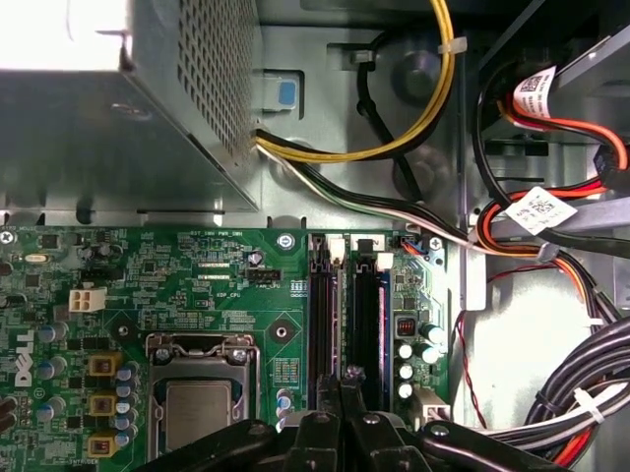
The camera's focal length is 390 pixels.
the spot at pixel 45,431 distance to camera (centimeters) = 18.1
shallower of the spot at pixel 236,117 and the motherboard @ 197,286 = spot at pixel 236,117
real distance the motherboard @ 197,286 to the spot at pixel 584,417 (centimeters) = 16.4
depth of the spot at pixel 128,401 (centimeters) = 17.9
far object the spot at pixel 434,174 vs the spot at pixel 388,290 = spot at pixel 434,174
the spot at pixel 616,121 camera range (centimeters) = 16.8
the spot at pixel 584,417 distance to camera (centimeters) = 13.4
